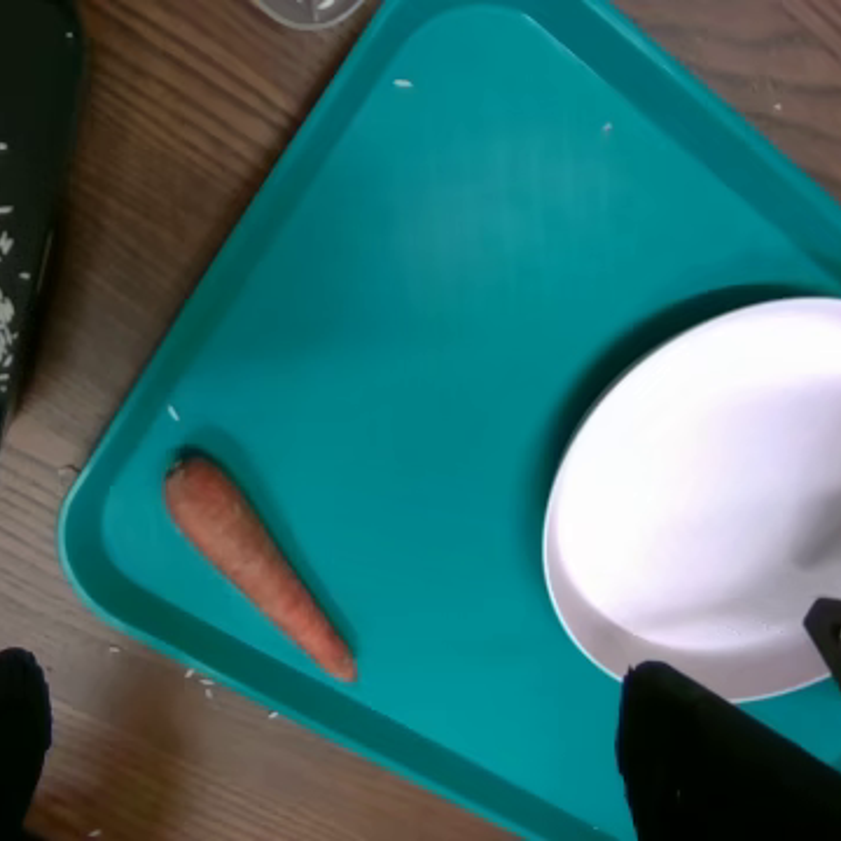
distance, fingertips to the orange carrot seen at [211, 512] - 203 mm
end effector lateral offset to the plate seen at [767, 487] - 189 mm to the right
the plate seen at [767, 487] forward separation from the gripper tips along the gripper's pointing direction - 214 mm
